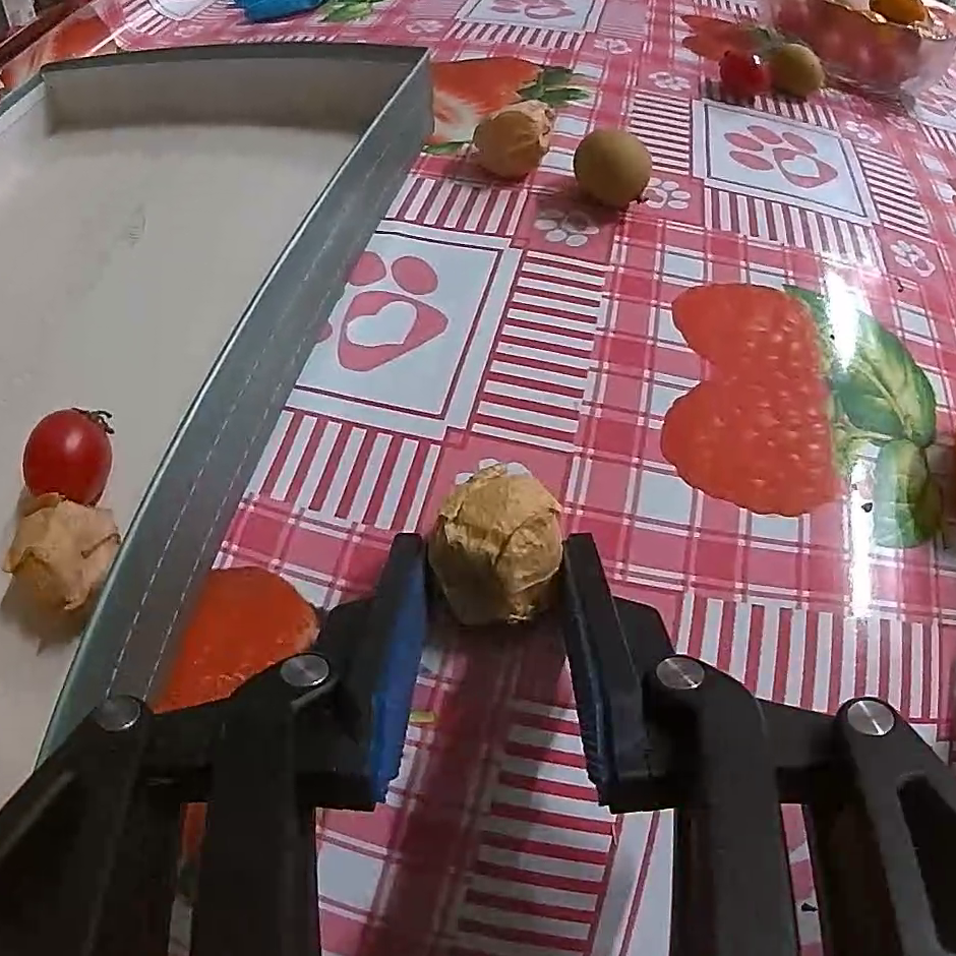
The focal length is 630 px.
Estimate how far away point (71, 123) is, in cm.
23.9
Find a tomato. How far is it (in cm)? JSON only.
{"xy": [67, 456], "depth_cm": 11.7}
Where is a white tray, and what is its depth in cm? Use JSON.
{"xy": [326, 227], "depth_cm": 15.1}
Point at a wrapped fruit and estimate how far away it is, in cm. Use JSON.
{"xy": [62, 552], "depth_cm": 10.2}
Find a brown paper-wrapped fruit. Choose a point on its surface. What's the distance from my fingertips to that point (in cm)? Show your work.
Where the fingertips would meet: pixel (494, 556), depth ≈ 13.1 cm
Brown paper-wrapped fruit: pixel (496, 547), depth ≈ 10.6 cm
Ahead = object depth − fingertip depth = 10.6 − 13.1 = -2.5 cm
Right of the fingertips ≈ 0.0 cm
Down from the fingertips ≈ -0.8 cm
Distance = √(ahead² + right² + down²) = √((-2.5)² + 0.0² + (-0.8)²) = 2.6 cm
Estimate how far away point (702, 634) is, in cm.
12.0
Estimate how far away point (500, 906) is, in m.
0.088
